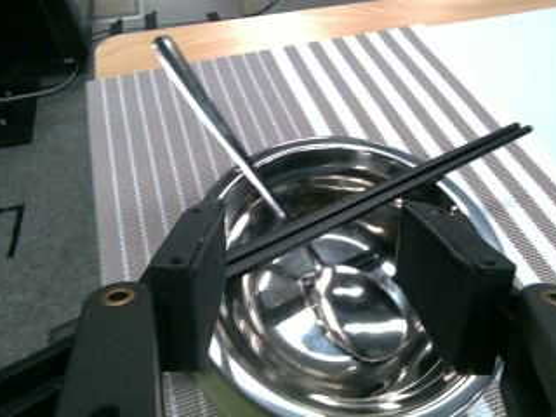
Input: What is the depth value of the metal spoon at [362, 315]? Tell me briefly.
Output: It's about 0.182 m away.
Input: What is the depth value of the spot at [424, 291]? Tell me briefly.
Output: It's about 0.090 m away.
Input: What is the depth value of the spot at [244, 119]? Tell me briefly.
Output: It's about 0.278 m away.
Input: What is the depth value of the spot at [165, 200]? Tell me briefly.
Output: It's about 0.237 m away.
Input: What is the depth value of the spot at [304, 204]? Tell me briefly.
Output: It's about 0.208 m away.
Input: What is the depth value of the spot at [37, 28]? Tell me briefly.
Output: It's about 1.209 m away.
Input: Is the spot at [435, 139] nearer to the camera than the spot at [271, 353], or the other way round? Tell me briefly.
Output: The spot at [271, 353] is closest.
